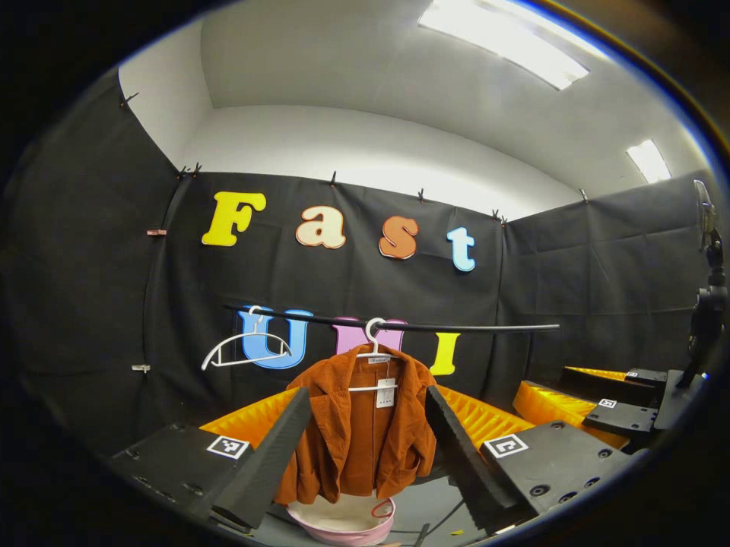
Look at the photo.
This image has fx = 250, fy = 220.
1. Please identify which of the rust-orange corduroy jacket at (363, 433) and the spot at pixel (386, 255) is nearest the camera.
the rust-orange corduroy jacket at (363, 433)
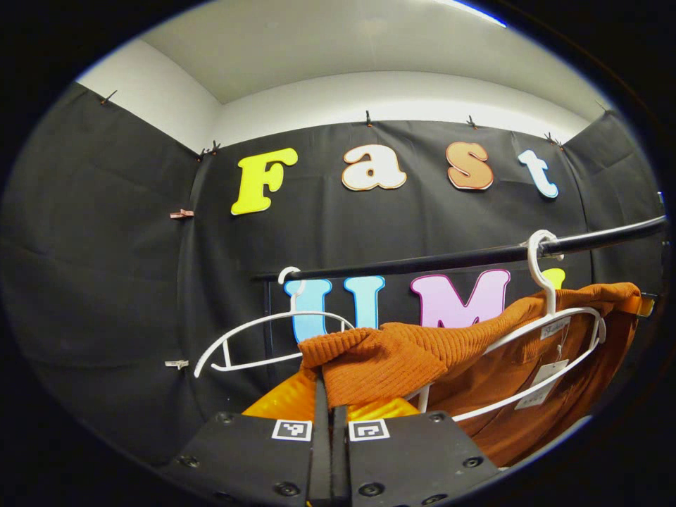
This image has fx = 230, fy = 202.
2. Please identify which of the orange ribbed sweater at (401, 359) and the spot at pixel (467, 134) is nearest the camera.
the orange ribbed sweater at (401, 359)
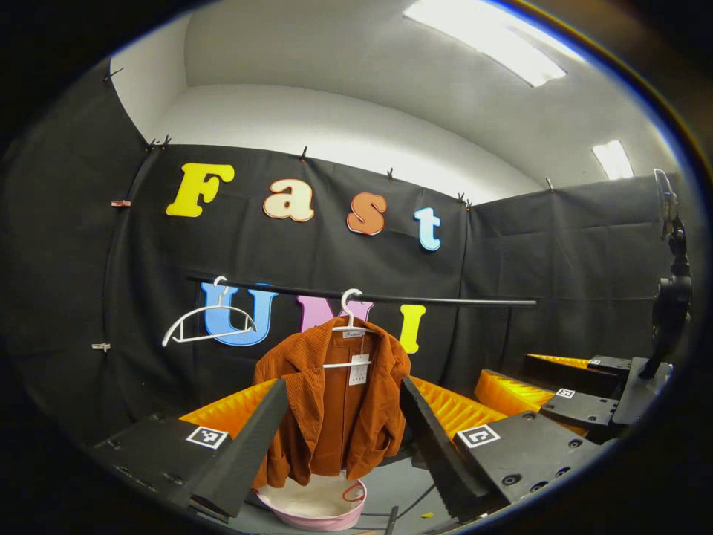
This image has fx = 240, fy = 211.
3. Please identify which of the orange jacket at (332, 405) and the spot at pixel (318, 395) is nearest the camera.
the spot at pixel (318, 395)
